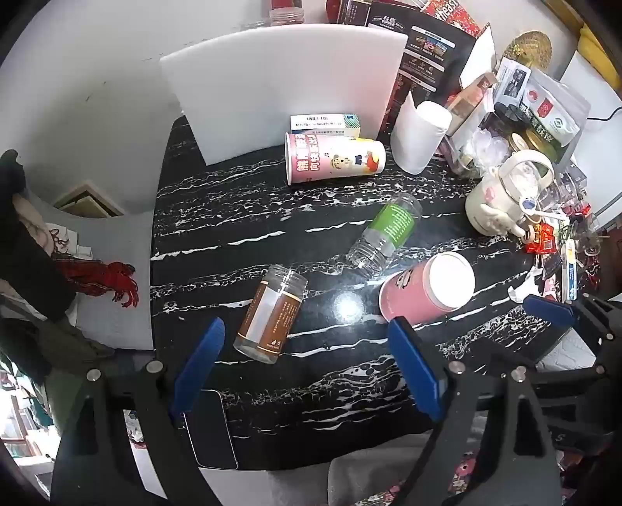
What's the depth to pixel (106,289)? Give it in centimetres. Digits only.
59.9
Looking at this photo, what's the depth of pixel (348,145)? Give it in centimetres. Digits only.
35.1
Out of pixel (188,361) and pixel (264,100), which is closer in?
pixel (188,361)
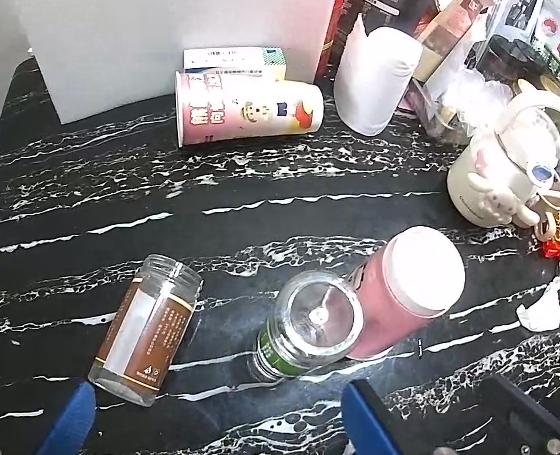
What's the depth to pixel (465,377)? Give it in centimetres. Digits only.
33.3
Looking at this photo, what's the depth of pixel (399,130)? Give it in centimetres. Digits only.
48.1
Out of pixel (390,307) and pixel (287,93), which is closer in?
pixel (390,307)
